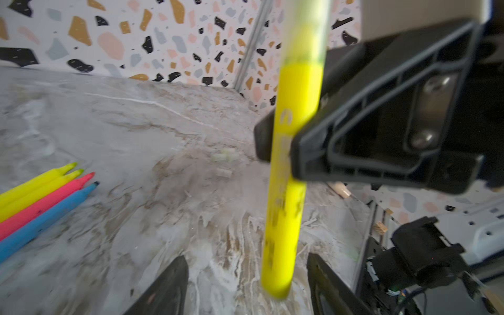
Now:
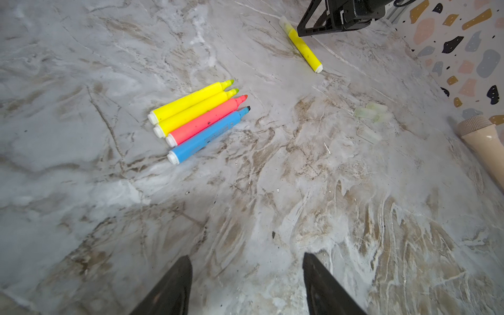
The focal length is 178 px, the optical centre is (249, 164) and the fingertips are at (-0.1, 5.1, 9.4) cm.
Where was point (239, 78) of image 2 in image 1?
[87, 158]
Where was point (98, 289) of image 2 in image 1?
out of view
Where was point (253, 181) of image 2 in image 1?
[105, 250]
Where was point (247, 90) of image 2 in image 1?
[96, 167]
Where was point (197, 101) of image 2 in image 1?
[22, 193]
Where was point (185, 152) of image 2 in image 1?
[3, 251]
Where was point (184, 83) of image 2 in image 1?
[6, 179]
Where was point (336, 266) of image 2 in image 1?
[203, 290]
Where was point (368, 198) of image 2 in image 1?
[228, 220]
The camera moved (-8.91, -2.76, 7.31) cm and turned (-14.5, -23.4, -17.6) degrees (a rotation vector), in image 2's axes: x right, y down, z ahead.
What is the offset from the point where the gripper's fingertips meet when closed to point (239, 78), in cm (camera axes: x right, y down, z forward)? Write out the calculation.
In image 1: (87, 158)
Lens distortion: small
Corrected for the turn = (87, 158) rotated by (14.5, 23.4, 17.6) degrees = (195, 87)
Disparity in x = 195 - 239 = -44 px
Pixels from centre = 195 - 249 = -54 px
Depth = (focal length × move right - pixels from centre × move ahead) / disparity = (178 × (-8.91) - (-54) × 7.31) / (-44) = (-1585.98 - (-394.74)) / (-44) = -1191.24 / (-44) = 27.1 cm
Right of the camera ≈ -1.5 cm
Down from the camera ≈ -12.4 cm
From the fingertips = (right, down, depth) - fingertips = (-1.5, -12.4, 27.1) - (-0.1, 5.1, 9.4) = (-1.4, -17.5, 17.7) cm
Would the fingertips close on that exact spot? no
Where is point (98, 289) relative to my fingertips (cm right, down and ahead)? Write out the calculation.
In image 1: out of view, so can't triangulate
Depth ≈ 13.5 cm
Right of the camera ≈ -11.5 cm
Down from the camera ≈ 8.9 cm
From the fingertips = (right, down, depth) - fingertips = (-11.5, 8.9, 13.5) - (-0.1, 5.1, 9.4) = (-11.4, 3.8, 4.1) cm
Would the fingertips close on that exact spot? no
